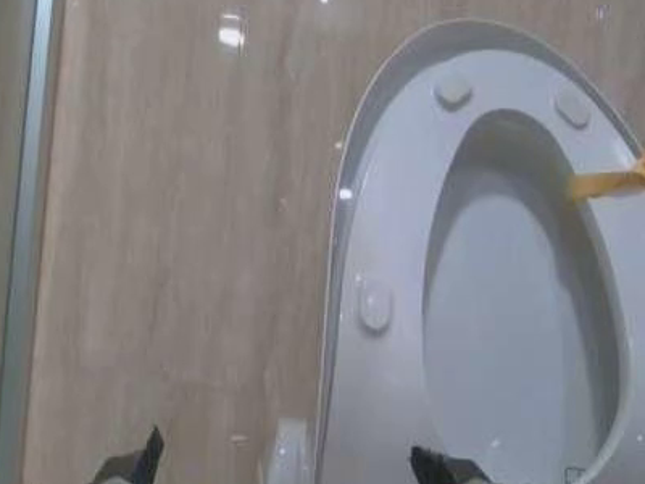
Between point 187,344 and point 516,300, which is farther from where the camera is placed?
point 187,344

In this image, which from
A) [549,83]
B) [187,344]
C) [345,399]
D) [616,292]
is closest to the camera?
[345,399]

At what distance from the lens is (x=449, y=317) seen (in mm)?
580

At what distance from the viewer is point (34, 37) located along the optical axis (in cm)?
72.0

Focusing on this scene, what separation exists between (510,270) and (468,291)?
0.173 ft

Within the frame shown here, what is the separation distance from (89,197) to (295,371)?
36.6 centimetres

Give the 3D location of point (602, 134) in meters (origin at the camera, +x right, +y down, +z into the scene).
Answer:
(0.303, -0.087, 0.611)

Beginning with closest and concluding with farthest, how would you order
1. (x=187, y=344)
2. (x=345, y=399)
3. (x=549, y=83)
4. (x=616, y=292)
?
(x=345, y=399) → (x=616, y=292) → (x=549, y=83) → (x=187, y=344)

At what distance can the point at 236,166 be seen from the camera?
80.1 centimetres

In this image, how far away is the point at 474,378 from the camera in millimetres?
572

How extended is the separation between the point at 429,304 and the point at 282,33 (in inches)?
17.45

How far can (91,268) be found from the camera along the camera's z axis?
73.3cm

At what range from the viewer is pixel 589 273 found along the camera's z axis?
58.2 cm

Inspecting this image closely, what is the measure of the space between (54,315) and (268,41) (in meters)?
0.457

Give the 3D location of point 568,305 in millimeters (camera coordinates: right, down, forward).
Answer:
(266, 53, 597)

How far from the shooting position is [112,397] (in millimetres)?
711

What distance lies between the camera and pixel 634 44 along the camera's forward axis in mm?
942

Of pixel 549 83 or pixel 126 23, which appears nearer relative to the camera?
pixel 549 83

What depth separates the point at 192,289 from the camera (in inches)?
29.89

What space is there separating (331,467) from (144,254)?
0.416m

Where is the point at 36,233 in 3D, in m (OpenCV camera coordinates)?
(-0.423, -0.011, 0.725)

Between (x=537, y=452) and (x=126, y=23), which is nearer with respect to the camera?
(x=537, y=452)

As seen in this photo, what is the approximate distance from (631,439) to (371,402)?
0.249 metres
